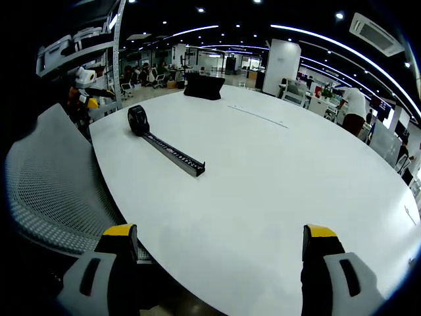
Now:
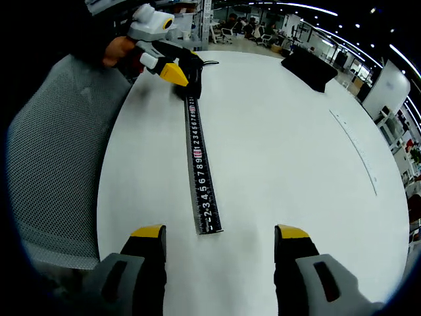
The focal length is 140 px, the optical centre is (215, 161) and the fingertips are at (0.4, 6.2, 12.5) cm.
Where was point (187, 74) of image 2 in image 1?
[138, 118]
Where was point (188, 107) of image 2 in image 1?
[148, 138]
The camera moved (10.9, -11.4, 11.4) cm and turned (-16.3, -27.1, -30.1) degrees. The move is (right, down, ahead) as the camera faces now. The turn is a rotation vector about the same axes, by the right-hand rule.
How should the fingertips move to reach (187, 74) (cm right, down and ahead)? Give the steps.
In image 1: (138, 118)
Lens distortion: too large to triangulate
Depth by eye ≈ 22.2 cm
Right of the camera ≈ -5.3 cm
Down from the camera ≈ -16.4 cm
From the fingertips = (right, down, depth) - fingertips = (-5.3, -16.4, 22.2) - (0.4, 6.2, 12.5) = (-5.7, -22.6, 9.7) cm
Would the fingertips close on that exact spot? no
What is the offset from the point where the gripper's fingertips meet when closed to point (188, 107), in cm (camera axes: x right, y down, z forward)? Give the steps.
In image 1: (148, 138)
Lens distortion: too large to triangulate
Depth by eye ≈ 23.3 cm
Right of the camera ≈ -4.9 cm
Down from the camera ≈ -9.6 cm
From the fingertips = (right, down, depth) - fingertips = (-4.9, -9.6, 23.3) - (0.4, 6.2, 12.5) = (-5.3, -15.8, 10.8) cm
Would the fingertips close on that exact spot? no
